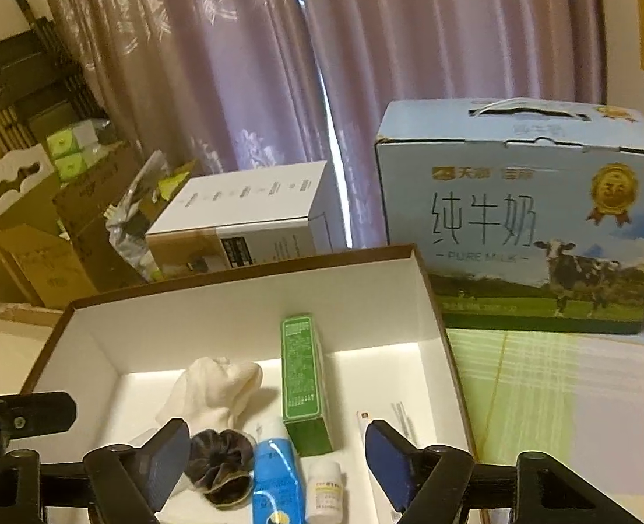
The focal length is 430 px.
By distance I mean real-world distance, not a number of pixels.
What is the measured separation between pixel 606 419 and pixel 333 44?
1.20m

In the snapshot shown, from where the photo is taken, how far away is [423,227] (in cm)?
37.3

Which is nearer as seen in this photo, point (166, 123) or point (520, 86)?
point (520, 86)

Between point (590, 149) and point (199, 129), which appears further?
point (199, 129)

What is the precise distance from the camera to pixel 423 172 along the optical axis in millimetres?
342

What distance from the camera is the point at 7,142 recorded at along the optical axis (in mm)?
1252

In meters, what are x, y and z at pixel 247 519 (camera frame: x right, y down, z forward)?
(-0.055, 0.199, 0.295)

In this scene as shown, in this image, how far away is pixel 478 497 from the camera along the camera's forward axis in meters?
0.08

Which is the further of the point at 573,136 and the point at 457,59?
the point at 457,59

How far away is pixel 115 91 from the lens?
61.21 inches

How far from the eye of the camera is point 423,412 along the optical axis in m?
0.35

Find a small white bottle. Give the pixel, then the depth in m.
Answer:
(326, 492), 0.283 m

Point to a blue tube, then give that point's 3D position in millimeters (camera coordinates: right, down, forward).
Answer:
(276, 495), at (-32, 176, 296)

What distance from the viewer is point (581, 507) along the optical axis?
0.212ft

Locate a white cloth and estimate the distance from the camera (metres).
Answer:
(215, 396), 0.352 metres

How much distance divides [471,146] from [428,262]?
0.394 feet

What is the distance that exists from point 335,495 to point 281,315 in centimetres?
17.4

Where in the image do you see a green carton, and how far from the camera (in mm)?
(302, 381), 336 mm

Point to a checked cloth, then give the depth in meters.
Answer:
[599, 416], 0.312 meters

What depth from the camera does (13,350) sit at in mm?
1012

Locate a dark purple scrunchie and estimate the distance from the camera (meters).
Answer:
[221,463], 0.308 meters

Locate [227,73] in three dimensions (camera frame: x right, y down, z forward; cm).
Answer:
(-30.5, -65.6, 137.6)

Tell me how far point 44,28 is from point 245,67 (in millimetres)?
968
